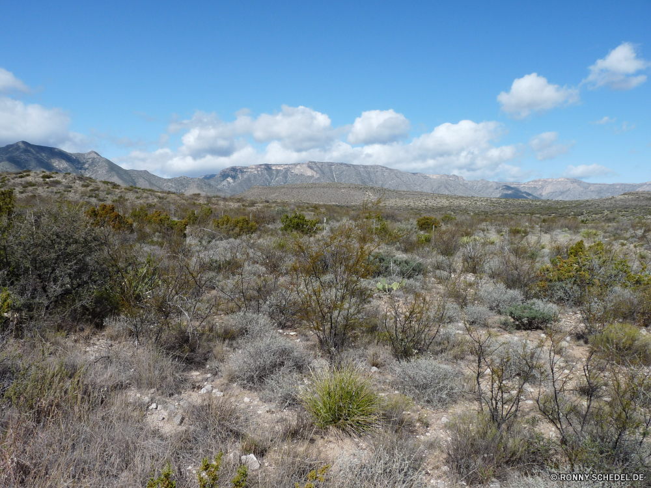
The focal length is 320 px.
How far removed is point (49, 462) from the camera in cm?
232

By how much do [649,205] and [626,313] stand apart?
47145 millimetres

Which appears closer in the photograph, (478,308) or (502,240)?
(478,308)

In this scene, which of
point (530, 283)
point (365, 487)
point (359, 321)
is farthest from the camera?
point (530, 283)

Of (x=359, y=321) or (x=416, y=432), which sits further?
(x=359, y=321)

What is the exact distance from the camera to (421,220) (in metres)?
17.5

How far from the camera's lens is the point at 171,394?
3.57 metres

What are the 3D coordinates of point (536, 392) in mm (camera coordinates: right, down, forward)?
(2562, 1796, 3869)

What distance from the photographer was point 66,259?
16.1 feet

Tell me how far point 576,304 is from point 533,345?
8.47 ft

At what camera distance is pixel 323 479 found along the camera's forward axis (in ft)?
5.87

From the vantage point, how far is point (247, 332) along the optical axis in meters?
5.21

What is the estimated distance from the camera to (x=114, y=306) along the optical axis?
529 centimetres

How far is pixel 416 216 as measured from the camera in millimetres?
26750

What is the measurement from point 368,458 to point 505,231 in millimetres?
14206

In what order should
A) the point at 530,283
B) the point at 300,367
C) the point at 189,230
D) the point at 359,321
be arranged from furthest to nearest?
the point at 189,230 → the point at 530,283 → the point at 359,321 → the point at 300,367

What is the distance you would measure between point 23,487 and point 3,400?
3.18 ft

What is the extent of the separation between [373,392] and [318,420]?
29.6 inches

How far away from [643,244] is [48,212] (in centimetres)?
1718

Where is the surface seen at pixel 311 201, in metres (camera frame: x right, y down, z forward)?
(-3.18, -9.68, 72.44)

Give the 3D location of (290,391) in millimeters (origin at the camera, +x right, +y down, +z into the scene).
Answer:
(-397, 1651, 3572)

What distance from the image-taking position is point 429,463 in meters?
2.81

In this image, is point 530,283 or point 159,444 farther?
point 530,283
